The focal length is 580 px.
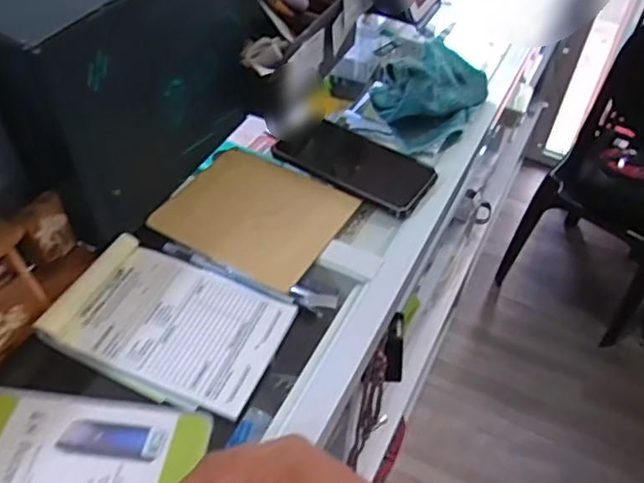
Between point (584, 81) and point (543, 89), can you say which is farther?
point (584, 81)

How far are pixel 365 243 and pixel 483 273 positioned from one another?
1.29m

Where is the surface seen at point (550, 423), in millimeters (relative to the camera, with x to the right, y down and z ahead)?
(620, 496, 1551)

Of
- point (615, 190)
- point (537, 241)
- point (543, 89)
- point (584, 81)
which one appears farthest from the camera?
point (584, 81)

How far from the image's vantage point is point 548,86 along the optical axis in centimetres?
175.7

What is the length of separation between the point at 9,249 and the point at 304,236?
23.4 cm

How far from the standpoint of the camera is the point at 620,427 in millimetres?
1541

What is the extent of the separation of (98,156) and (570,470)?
145.7cm

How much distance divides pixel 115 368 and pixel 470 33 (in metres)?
1.47

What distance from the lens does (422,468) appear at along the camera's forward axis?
1.42m

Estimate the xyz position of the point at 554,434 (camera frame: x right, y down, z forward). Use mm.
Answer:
(624, 519, 1531)

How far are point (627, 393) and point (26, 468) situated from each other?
5.303ft

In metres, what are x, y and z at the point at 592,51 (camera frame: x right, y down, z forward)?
(1.172, -0.823, 2.464)

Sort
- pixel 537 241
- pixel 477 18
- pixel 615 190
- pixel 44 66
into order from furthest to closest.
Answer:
pixel 537 241 > pixel 477 18 > pixel 615 190 > pixel 44 66

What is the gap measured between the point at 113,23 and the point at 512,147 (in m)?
1.53

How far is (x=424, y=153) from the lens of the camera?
0.61 metres

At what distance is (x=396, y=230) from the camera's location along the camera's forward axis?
1.813 feet

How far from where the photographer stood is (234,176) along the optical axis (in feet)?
1.94

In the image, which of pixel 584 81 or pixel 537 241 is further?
pixel 584 81

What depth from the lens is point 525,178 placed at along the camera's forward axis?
2089 millimetres

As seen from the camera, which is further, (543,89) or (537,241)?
(537,241)

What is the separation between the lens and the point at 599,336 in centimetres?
167.4

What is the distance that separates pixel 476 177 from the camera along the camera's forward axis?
1209mm
